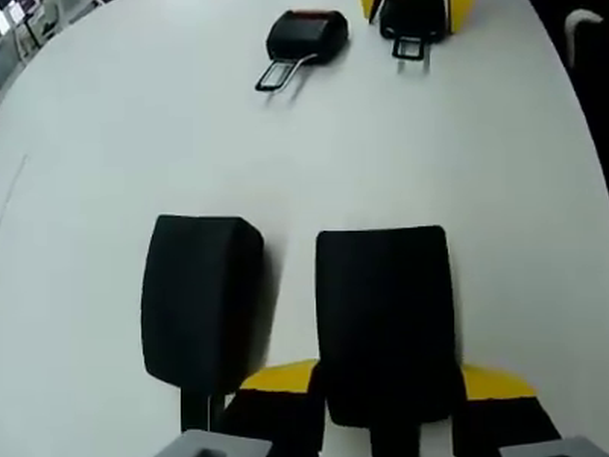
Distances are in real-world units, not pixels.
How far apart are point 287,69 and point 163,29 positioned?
202mm

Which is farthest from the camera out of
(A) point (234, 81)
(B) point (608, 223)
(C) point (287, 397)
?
(A) point (234, 81)

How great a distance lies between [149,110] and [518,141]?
0.257 metres

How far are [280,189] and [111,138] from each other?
160mm

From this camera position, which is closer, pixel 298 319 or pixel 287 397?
pixel 287 397

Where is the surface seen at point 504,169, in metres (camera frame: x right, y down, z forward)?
(0.104, -0.031, 0.143)

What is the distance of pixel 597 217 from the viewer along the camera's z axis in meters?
0.119

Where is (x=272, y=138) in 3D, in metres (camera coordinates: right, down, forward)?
(-0.019, -0.050, 0.178)

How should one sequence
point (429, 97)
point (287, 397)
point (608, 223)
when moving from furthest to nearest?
point (429, 97) > point (608, 223) > point (287, 397)

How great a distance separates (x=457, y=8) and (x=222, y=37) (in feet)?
0.646

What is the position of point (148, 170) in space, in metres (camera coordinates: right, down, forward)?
(-0.103, -0.035, 0.189)

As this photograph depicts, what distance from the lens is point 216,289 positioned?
12.2 centimetres

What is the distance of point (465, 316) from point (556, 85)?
182mm

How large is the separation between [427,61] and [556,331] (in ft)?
0.604

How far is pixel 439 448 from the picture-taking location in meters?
0.100

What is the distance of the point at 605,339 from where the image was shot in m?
0.096

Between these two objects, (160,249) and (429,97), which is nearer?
(160,249)

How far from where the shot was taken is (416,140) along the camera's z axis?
16.0cm

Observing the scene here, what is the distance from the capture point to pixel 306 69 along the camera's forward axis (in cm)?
20.0

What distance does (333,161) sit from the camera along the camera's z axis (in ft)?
0.537

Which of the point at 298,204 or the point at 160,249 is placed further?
the point at 298,204

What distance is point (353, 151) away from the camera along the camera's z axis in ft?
0.539

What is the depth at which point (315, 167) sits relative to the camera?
0.539ft
